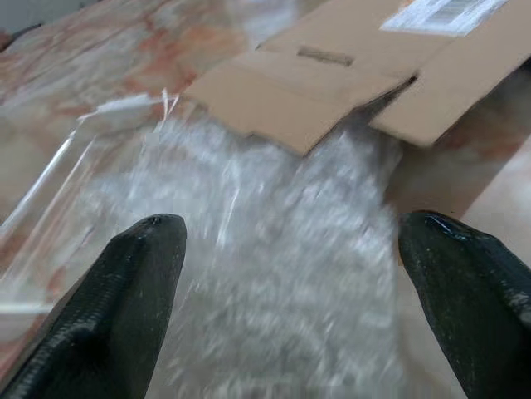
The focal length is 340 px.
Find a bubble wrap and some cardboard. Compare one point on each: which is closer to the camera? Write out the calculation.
Bubble wrap: pixel (283, 313), depth: about 10.0 cm
Cardboard: pixel (284, 91), depth: about 16.0 cm
Depths: 10.0 < 16.0
Answer: bubble wrap
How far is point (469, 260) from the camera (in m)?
0.068
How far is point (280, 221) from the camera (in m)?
0.113
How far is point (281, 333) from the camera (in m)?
0.098
